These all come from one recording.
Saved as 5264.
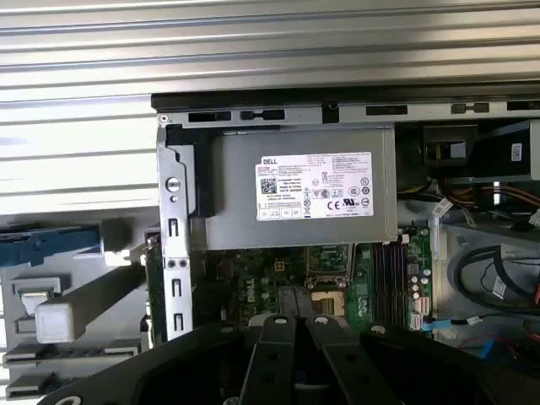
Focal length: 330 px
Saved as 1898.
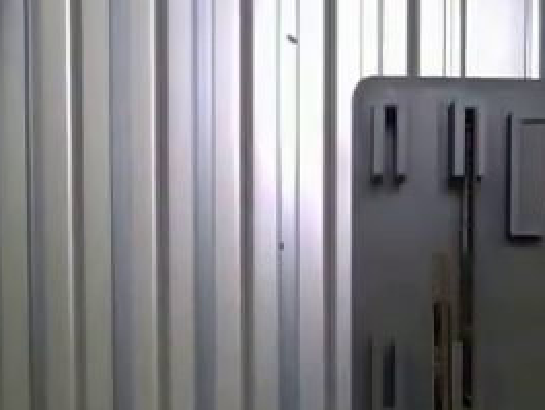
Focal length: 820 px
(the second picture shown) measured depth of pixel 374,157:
37.5 cm.
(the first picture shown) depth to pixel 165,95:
20.8 cm.
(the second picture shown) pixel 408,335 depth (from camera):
37.4 cm.
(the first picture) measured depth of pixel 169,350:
9.7 cm.
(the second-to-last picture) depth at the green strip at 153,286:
30.5 cm.
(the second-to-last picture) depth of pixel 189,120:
21.0 cm.
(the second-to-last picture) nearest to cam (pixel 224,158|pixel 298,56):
Pixel 224,158.
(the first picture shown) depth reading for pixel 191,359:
9.4 cm.
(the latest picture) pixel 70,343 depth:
39.7 cm.
